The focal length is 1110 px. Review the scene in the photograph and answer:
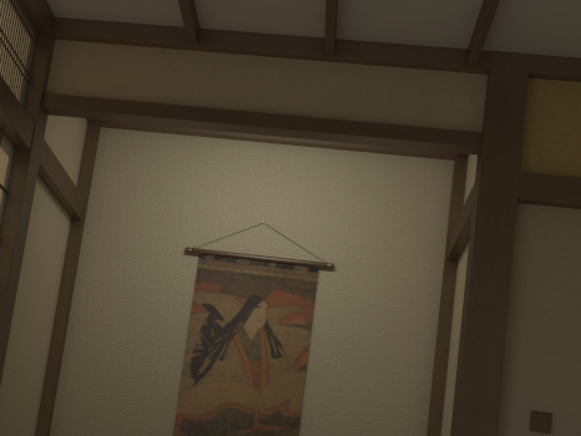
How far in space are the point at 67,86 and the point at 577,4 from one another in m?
2.60

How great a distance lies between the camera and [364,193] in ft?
23.6

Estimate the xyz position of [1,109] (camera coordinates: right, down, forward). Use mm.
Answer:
(-1385, -529, 5243)

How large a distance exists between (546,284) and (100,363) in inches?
111

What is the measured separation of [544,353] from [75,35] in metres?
2.94

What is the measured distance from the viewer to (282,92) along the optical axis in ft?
19.5

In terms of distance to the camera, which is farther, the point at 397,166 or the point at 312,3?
the point at 397,166

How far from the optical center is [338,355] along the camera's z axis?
691 centimetres

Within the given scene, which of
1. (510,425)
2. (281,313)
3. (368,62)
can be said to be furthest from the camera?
(281,313)

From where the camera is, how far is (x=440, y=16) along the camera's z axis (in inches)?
220

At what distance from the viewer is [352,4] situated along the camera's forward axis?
5.54 metres

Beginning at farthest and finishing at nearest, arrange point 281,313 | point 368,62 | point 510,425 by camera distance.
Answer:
1. point 281,313
2. point 368,62
3. point 510,425

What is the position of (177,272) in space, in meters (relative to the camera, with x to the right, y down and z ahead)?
(-0.72, 0.35, 7.07)

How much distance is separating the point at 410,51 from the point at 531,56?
60 cm

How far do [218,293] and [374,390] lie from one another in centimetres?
114

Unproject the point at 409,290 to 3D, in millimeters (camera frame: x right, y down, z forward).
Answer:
(734, 458, 7013)

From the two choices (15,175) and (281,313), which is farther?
(281,313)

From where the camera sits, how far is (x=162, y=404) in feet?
22.4

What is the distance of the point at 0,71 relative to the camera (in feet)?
17.9

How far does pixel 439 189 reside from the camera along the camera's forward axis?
7188 millimetres

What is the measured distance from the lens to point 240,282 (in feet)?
23.1

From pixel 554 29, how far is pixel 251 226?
2364 millimetres

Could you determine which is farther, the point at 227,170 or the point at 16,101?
the point at 227,170
